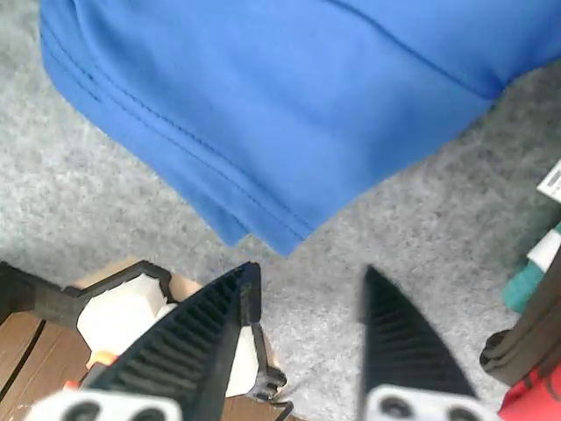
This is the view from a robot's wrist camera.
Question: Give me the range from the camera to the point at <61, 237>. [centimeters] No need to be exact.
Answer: 21 cm

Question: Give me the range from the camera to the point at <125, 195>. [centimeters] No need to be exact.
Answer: 19 cm

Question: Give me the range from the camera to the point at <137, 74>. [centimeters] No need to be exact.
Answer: 15 cm

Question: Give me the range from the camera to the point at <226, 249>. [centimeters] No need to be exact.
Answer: 20 cm

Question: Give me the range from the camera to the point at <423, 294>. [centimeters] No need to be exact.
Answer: 20 cm

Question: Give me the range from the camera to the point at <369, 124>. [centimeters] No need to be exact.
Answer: 15 cm

